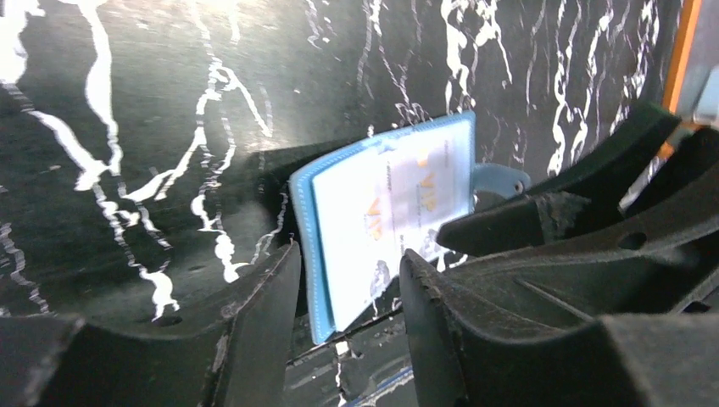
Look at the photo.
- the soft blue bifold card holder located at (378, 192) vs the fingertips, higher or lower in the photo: higher
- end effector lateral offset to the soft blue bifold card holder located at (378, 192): 1.7 cm to the right
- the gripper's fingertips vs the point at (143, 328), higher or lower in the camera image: higher
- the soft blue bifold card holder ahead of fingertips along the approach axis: 6.1 cm
